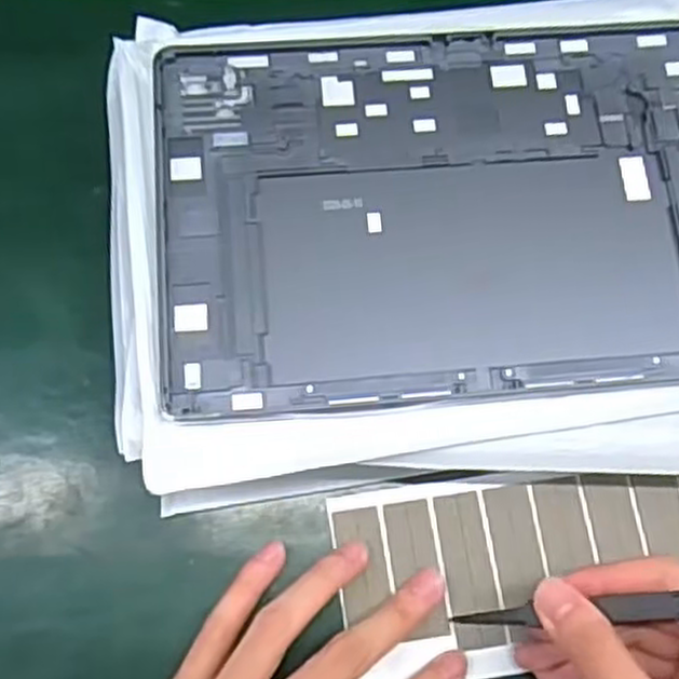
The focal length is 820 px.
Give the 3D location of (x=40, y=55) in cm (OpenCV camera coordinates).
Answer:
(-15.4, -14.7, 42.1)

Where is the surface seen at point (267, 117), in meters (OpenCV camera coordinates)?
(-0.032, -0.098, 0.357)

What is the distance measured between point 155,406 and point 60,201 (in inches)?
5.26

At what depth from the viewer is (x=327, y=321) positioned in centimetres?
33.8

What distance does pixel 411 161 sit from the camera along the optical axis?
1.165 feet

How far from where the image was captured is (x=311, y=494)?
356mm

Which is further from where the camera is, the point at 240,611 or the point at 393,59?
the point at 393,59

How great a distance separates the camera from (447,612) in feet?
1.122

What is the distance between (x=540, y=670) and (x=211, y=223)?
0.736 ft

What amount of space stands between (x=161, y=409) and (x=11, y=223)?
0.135m

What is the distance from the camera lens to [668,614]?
0.297m

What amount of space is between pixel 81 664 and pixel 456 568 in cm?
15.7

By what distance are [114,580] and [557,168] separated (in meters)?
0.257

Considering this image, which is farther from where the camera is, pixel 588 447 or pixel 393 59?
pixel 393 59

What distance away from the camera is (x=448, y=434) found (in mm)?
337

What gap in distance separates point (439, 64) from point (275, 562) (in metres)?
0.230

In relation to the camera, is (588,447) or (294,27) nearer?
(588,447)

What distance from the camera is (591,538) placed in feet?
1.150

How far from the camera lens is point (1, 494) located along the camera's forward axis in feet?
1.156

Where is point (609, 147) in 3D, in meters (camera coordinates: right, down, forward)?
(0.120, -0.085, 0.359)

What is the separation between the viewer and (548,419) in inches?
13.31
